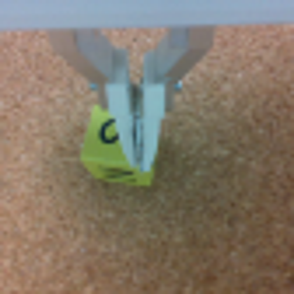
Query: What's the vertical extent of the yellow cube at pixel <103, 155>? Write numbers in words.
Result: Forty-five millimetres.
